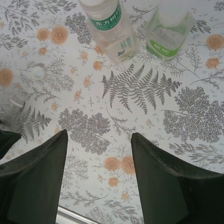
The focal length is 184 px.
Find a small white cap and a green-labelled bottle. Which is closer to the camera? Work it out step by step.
Small white cap: pixel (38, 71), depth ≈ 42.2 cm
Green-labelled bottle: pixel (168, 30), depth ≈ 23.6 cm
Compare the depths: 23.6 < 42.2
Closer: green-labelled bottle
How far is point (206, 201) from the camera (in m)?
0.05
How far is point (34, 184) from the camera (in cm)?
7.6
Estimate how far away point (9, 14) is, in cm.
44.6
